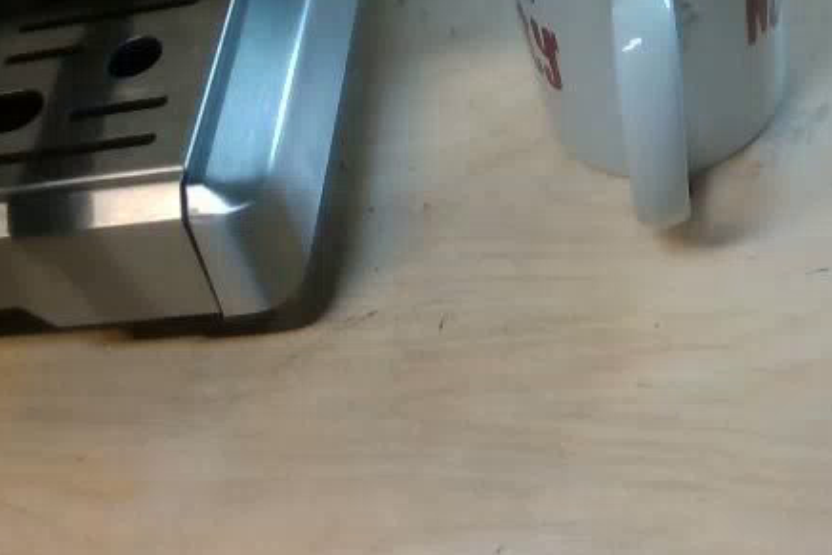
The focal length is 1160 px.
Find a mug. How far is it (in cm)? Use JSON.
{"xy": [653, 16], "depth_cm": 29.8}
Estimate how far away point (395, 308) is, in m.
0.369
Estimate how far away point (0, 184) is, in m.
0.353
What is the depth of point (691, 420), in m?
0.323
